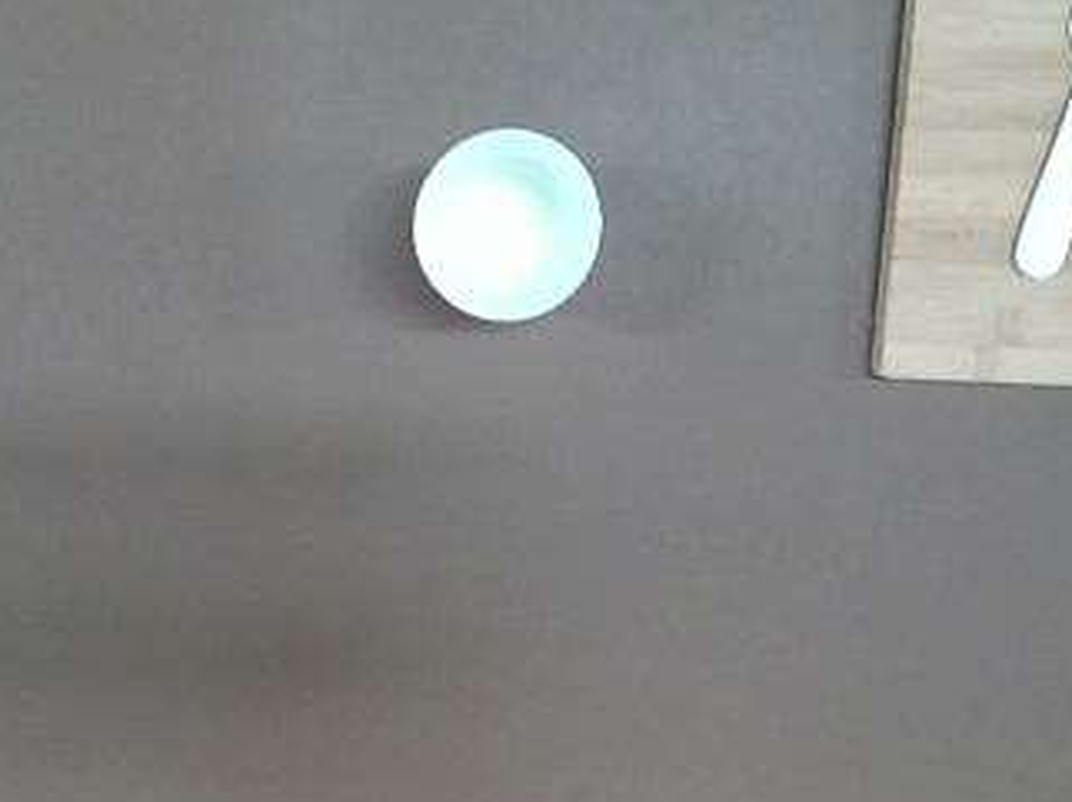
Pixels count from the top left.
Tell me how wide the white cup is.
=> 7.7 centimeters
